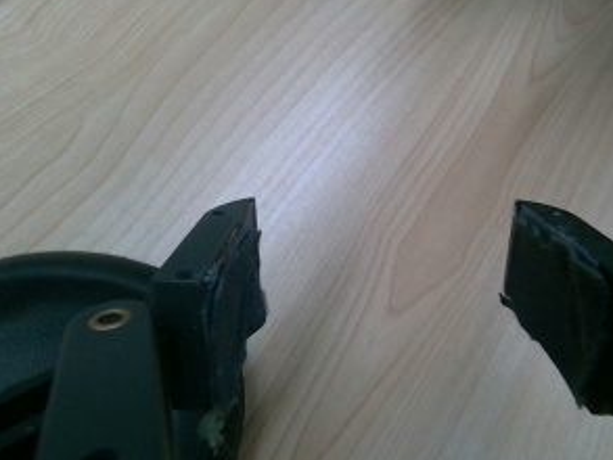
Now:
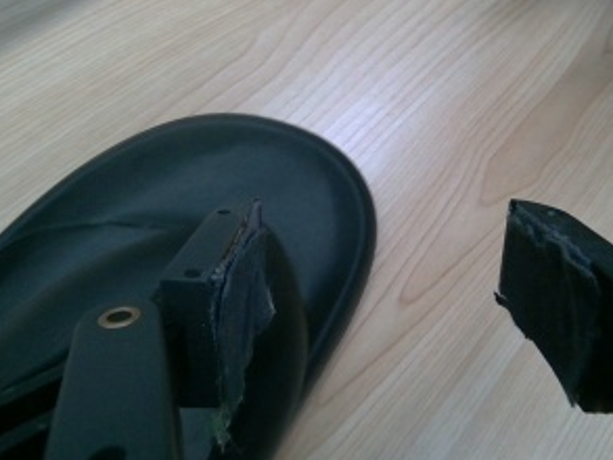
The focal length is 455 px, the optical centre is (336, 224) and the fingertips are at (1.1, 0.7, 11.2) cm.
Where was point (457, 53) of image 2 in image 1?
[364, 91]
